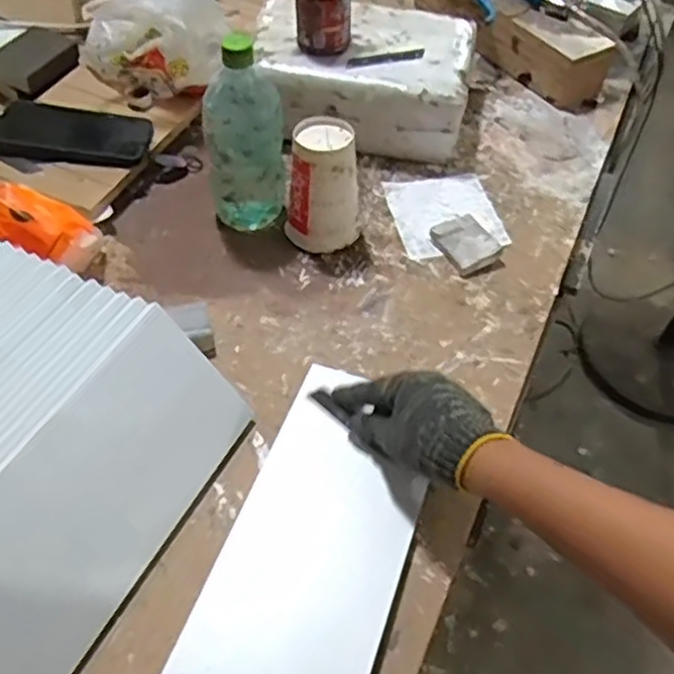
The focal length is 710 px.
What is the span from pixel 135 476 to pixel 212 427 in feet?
0.253

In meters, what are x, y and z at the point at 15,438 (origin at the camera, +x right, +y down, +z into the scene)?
(-0.233, 0.073, 0.514)

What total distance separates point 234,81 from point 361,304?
0.821 feet

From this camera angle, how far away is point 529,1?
38.52 inches

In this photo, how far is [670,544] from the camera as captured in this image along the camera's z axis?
418 millimetres

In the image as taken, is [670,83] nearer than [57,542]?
No

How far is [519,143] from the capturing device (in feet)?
2.954

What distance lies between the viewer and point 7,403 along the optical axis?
0.533 metres

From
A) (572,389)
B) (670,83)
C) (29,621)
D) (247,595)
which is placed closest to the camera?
(29,621)

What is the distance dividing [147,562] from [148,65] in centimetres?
58.9

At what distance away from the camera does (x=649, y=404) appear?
1586 mm

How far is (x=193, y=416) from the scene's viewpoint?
1.973ft

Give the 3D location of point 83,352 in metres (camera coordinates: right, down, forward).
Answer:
(-0.202, 0.012, 0.564)

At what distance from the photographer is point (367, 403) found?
610 millimetres

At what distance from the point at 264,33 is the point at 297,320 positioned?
402mm

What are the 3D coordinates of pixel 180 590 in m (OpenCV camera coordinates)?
(-0.119, 0.193, 0.540)

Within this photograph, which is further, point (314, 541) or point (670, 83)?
point (670, 83)

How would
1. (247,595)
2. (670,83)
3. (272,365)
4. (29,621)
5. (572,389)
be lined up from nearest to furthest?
(29,621), (247,595), (272,365), (572,389), (670,83)

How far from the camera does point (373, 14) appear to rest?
2.992ft

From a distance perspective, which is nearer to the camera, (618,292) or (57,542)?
(57,542)

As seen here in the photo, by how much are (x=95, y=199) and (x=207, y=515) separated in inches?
15.30

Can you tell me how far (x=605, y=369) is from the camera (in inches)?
64.06

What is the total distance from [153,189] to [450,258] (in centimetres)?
35.6
